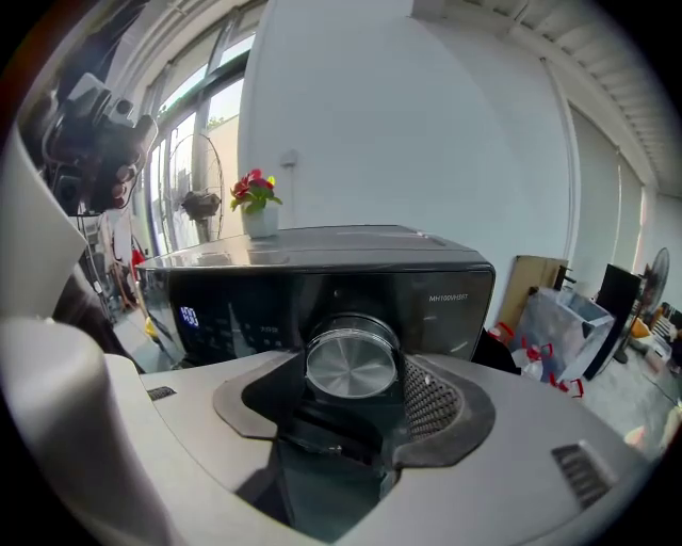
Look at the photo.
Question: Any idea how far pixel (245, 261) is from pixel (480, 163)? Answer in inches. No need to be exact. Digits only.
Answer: 43

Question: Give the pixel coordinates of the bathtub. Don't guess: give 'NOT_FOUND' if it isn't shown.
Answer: NOT_FOUND

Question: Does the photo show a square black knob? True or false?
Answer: False

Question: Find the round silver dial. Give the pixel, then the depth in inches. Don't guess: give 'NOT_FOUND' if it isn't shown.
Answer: (352, 363), 3 inches

